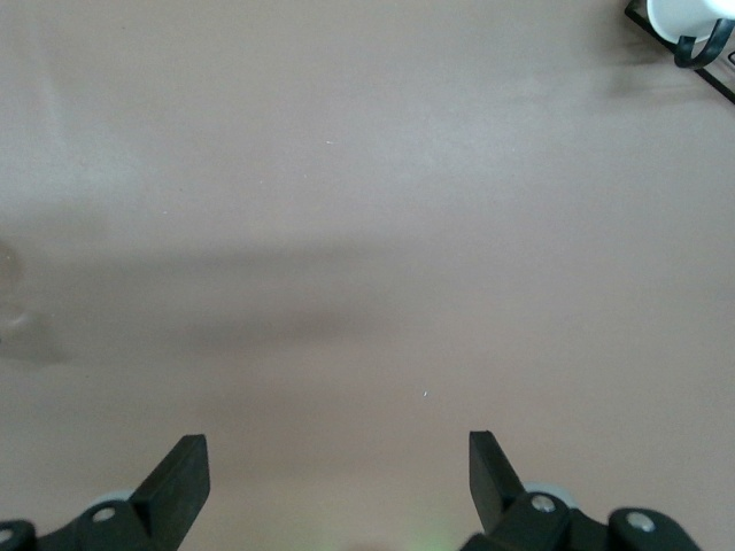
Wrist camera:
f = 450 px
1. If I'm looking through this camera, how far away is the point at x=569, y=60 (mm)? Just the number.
540
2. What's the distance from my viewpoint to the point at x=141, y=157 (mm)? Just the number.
583
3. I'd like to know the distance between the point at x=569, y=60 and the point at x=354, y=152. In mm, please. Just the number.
286
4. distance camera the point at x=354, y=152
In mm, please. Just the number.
572
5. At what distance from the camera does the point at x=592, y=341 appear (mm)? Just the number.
610
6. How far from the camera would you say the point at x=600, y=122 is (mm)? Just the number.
553
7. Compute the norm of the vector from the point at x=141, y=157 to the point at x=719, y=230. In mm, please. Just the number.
763
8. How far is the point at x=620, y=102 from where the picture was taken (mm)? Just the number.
547
